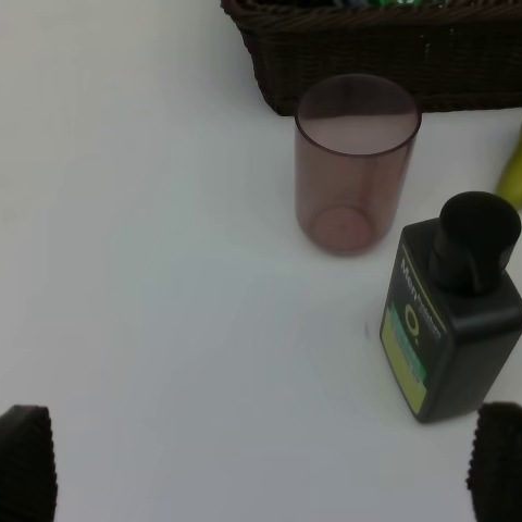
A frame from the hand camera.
> What length does the cup near x=357, y=163 have?
4.1 inches
> Would a 1 inch slot accommodate the cup near x=357, y=163 widthwise? True or false?
False
> What distance is the pump bottle near x=452, y=315 from the camera at?
10.6 inches
> Given the dark basket near x=414, y=56 and the cup near x=357, y=163, return the one farther from the camera.
The dark basket
> Give the 3D distance separating the dark basket near x=414, y=56 and the cup near x=357, y=163.
5.2 inches
